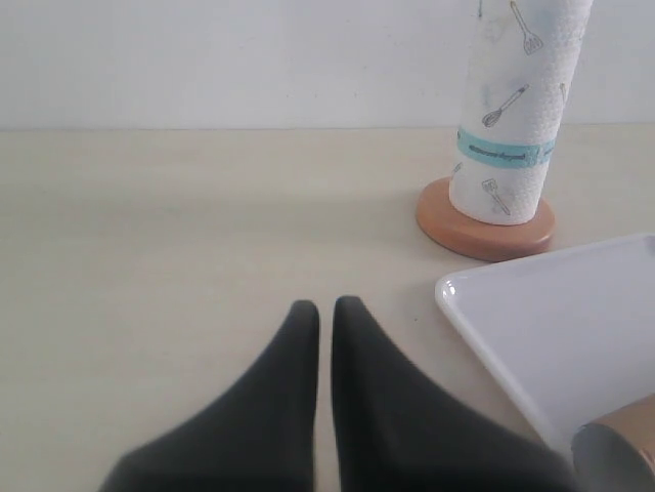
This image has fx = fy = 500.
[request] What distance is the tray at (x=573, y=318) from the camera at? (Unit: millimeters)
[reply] 384 millimeters.
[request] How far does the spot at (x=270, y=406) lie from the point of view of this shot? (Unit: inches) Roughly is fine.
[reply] 3 inches.
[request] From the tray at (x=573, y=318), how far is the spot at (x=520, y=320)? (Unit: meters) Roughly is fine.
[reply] 0.04 meters.
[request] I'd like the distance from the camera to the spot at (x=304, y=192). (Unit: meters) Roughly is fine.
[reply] 0.53 meters.
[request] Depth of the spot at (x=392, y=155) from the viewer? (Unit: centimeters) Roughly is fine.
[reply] 62 centimeters.
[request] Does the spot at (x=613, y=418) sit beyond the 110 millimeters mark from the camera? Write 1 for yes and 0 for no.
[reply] 1
